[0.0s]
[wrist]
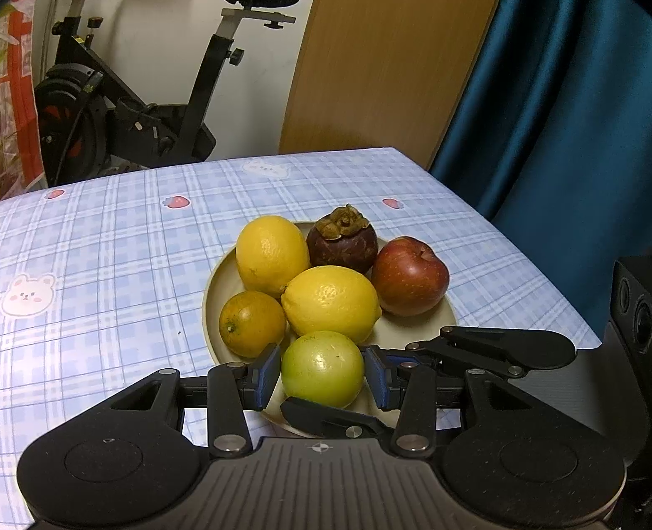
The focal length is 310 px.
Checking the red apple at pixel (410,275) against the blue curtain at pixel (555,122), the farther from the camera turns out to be the blue curtain.
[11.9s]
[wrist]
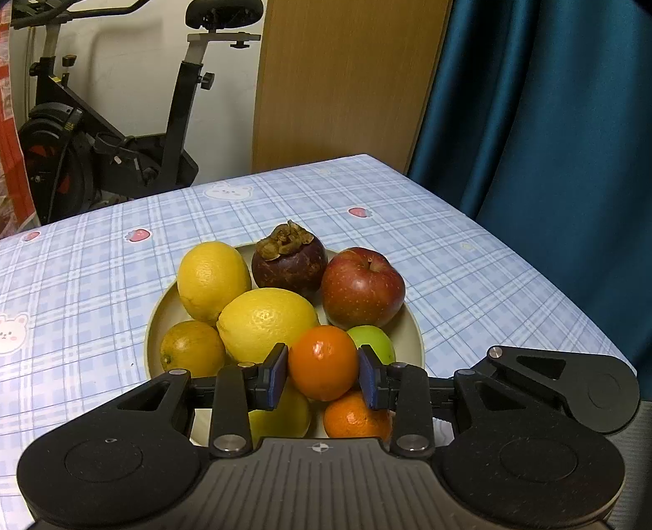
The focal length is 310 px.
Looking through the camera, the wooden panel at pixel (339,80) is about 48 centimeters away.
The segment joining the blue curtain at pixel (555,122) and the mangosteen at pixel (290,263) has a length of 42 centimeters.
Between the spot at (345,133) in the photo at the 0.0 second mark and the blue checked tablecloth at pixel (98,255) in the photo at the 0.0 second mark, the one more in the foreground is the blue checked tablecloth at pixel (98,255) in the photo at the 0.0 second mark.
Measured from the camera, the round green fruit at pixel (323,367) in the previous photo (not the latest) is 14 centimeters away.
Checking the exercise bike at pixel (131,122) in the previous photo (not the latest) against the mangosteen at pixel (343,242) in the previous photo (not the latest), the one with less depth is the mangosteen.
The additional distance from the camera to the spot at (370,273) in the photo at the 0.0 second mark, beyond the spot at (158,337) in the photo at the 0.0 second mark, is 5 centimeters.
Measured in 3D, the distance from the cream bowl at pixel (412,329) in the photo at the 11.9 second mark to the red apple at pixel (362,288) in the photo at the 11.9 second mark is 6 centimeters.
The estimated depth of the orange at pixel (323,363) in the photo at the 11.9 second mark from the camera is 14 centimeters.
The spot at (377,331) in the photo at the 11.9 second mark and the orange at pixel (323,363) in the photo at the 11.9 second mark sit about 6 centimeters from each other.
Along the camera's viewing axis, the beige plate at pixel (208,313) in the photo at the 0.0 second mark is 19 centimeters out.
